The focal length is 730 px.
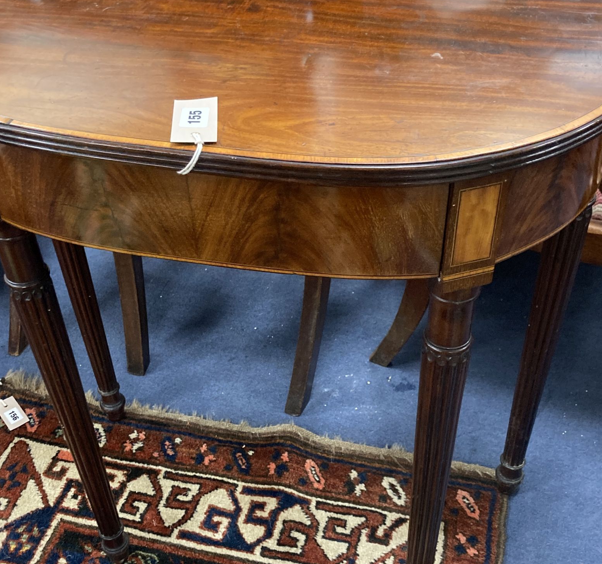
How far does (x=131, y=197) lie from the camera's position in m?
0.76

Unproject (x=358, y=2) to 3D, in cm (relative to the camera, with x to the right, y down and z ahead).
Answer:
(7, -36, 96)

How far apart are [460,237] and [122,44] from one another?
1.52 feet

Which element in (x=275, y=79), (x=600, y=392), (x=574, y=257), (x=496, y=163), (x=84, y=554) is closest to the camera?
(x=496, y=163)

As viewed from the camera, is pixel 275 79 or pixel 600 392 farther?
pixel 600 392

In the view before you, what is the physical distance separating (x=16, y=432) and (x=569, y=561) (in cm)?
106

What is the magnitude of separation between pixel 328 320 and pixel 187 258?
941 mm

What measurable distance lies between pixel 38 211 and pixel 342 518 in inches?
31.2

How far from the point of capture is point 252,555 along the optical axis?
1.25 m

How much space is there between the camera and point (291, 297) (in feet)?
5.78

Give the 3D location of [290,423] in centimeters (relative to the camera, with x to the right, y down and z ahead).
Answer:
(-2, 28, 146)

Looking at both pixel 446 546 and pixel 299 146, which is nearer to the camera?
pixel 299 146

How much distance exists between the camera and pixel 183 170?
69 centimetres

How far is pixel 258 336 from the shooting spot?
1660 millimetres

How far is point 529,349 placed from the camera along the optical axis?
113 centimetres

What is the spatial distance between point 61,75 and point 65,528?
0.84 metres

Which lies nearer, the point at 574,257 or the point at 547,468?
the point at 574,257

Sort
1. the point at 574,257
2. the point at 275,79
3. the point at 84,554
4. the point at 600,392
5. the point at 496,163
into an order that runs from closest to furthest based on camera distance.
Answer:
the point at 496,163 < the point at 275,79 < the point at 574,257 < the point at 84,554 < the point at 600,392

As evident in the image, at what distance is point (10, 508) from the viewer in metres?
1.32

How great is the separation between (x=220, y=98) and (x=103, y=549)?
0.84 meters

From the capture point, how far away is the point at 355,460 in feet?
4.58

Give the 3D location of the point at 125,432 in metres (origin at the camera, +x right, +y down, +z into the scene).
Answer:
(-0.35, 0.30, 1.46)

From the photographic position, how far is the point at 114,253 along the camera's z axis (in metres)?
1.57
